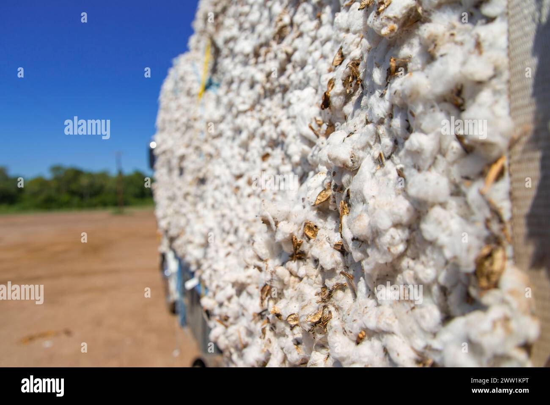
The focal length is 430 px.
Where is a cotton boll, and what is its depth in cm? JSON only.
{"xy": [428, 186], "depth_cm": 40.1}
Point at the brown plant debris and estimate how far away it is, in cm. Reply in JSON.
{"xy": [490, 265], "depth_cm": 36.0}
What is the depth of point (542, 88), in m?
0.372
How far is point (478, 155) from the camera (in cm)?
37.9
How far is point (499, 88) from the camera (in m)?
0.377
